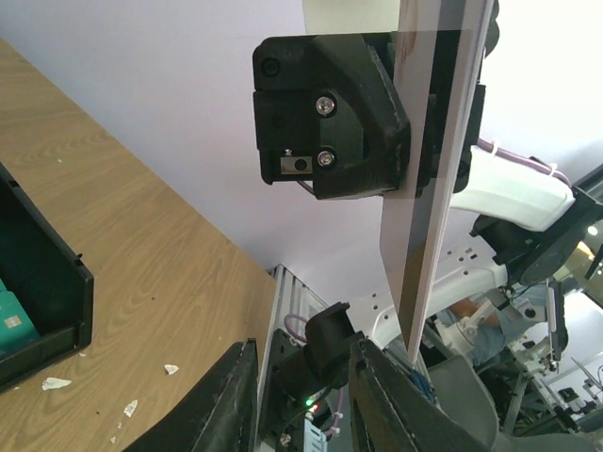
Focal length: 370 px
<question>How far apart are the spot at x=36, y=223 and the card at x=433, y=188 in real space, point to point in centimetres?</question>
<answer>34.1</answer>
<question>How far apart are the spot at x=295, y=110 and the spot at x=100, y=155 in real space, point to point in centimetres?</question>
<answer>51.8</answer>
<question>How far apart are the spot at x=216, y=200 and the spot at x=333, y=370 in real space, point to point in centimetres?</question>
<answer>41.3</answer>
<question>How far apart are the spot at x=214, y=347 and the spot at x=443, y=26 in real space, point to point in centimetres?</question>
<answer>48.1</answer>
